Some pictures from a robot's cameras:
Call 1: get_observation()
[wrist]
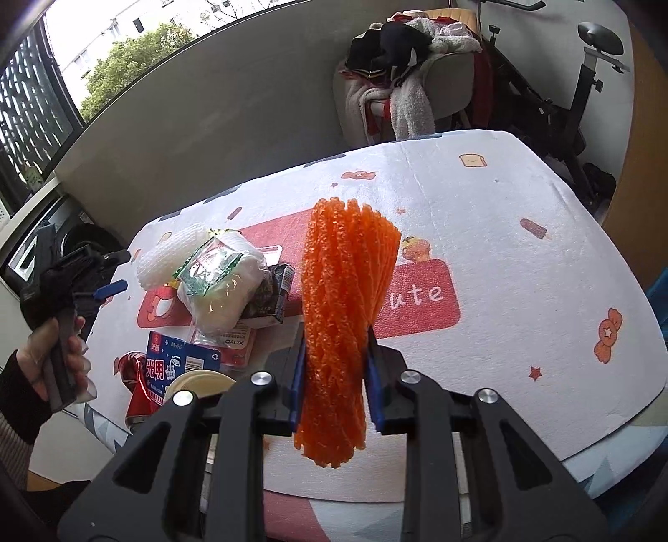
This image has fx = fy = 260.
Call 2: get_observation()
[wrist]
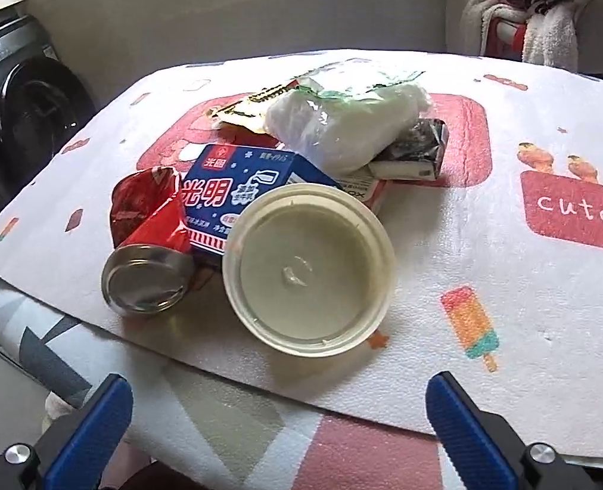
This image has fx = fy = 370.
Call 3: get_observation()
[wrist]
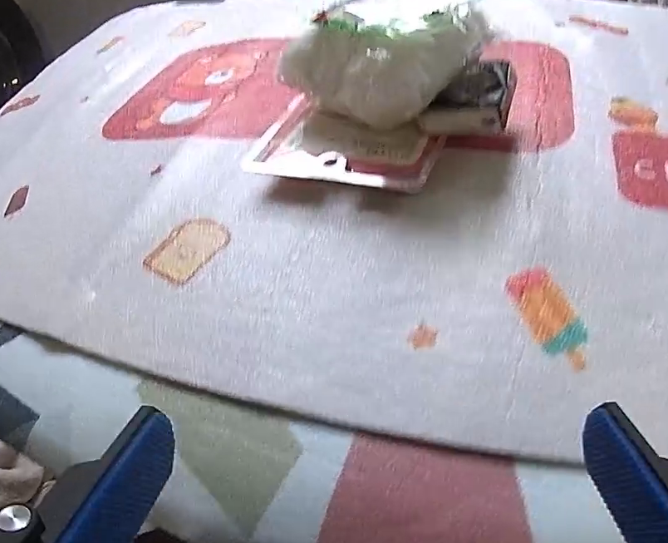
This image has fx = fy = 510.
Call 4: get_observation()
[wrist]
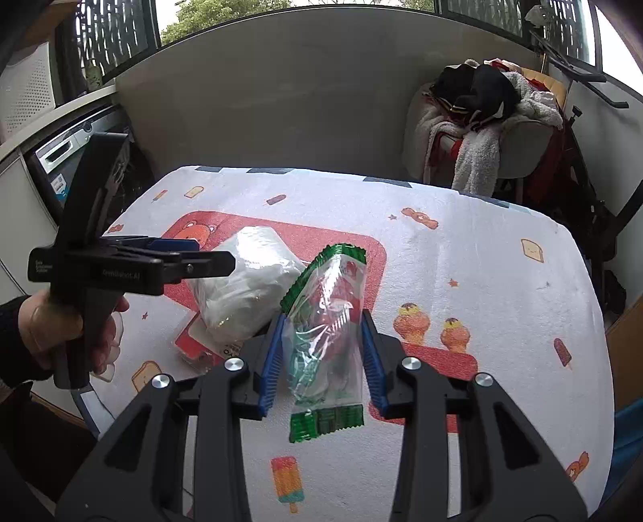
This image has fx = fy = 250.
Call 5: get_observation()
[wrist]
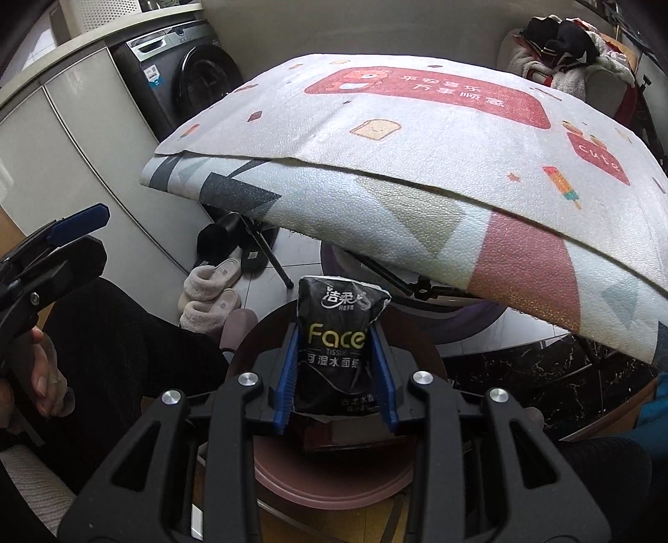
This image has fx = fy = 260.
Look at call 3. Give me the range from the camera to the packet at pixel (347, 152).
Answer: About 27.9cm
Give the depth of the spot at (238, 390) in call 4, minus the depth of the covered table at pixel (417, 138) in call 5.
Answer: -13.6cm
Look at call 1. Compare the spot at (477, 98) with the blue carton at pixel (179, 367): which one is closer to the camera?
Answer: The blue carton at pixel (179, 367)
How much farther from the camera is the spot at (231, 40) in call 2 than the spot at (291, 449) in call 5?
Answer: 77.5cm
